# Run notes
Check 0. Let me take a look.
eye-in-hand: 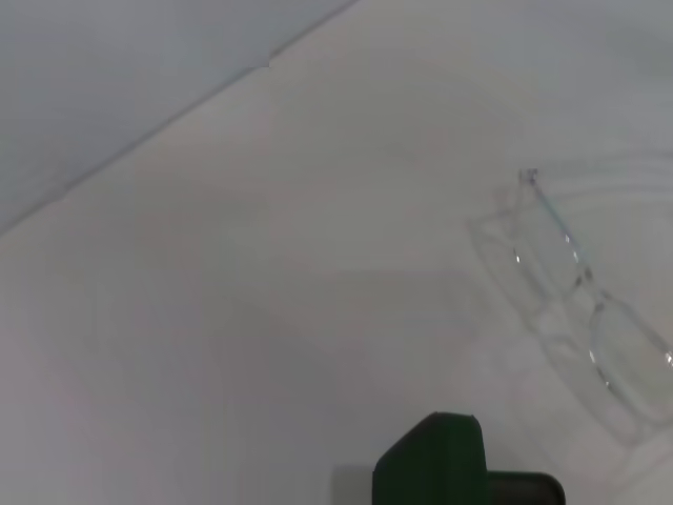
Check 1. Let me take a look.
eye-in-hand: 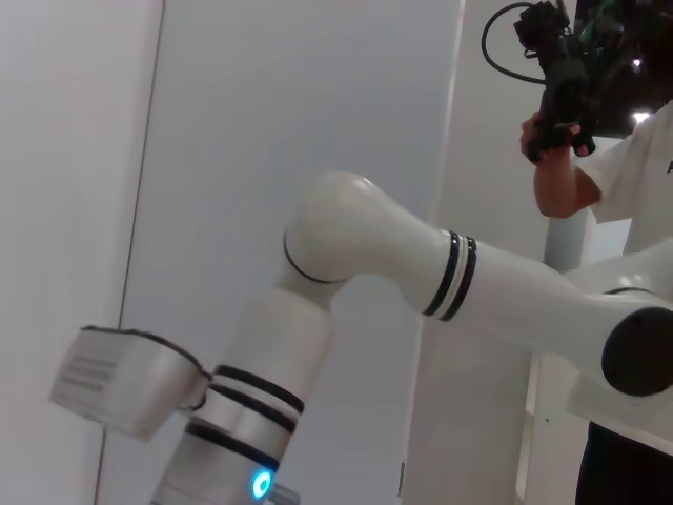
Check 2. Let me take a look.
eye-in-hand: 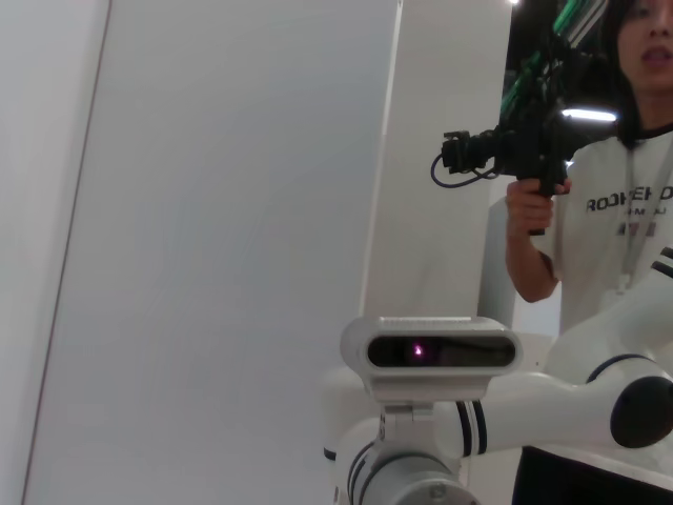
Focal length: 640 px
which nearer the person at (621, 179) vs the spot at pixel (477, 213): The person at (621, 179)
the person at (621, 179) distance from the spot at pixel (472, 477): 1069 millimetres
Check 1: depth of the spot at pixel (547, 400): 1771 millimetres
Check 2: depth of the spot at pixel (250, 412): 802 millimetres
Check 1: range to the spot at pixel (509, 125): 1855 millimetres
